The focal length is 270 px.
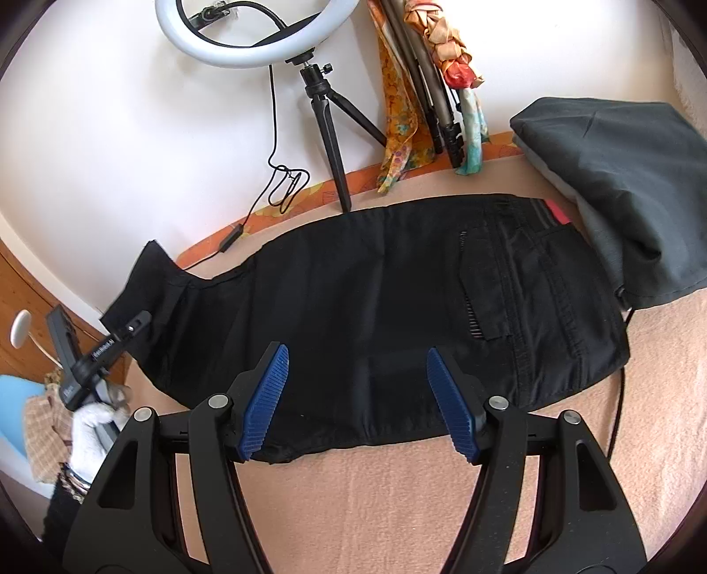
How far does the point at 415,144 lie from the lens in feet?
1.153

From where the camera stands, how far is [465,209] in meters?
0.265

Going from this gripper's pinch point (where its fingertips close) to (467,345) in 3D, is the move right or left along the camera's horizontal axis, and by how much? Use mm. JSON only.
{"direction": "right", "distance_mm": 80}

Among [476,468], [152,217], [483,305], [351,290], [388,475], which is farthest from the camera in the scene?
[152,217]

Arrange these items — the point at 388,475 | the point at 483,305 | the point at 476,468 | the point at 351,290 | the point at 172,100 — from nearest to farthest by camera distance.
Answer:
the point at 476,468 < the point at 388,475 < the point at 483,305 < the point at 351,290 < the point at 172,100

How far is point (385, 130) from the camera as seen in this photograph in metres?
0.373

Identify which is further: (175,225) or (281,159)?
(175,225)

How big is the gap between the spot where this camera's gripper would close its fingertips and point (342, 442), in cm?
9.9

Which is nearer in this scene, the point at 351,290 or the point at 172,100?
the point at 351,290

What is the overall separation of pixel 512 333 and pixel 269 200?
0.456 m

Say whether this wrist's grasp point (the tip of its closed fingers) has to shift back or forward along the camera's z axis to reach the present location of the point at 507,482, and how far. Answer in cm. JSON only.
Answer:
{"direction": "back", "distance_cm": 8.5}

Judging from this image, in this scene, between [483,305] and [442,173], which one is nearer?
[483,305]

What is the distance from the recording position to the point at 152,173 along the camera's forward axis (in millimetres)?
414

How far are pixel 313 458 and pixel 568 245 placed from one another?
0.276 meters

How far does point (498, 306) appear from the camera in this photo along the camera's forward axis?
19.1 centimetres

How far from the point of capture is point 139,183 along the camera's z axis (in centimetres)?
42.8

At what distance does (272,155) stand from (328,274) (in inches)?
10.23

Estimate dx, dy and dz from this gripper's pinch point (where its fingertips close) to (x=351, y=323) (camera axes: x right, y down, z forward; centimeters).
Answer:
(-0.4, -0.1, 10.9)

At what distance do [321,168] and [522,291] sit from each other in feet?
1.205

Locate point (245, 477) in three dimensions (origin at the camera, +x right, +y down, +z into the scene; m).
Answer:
(-0.107, 0.189, 0.201)

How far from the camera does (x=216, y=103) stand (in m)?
0.326

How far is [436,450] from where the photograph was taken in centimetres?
16.5

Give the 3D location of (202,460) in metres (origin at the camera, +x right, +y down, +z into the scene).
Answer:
(-0.038, 0.045, 0.050)

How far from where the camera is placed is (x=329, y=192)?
1.383 ft

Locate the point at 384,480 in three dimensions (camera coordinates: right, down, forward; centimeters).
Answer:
(2.2, 14.6, 16.4)

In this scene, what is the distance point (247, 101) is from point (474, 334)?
0.428 meters

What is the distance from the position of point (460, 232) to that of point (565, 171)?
127mm
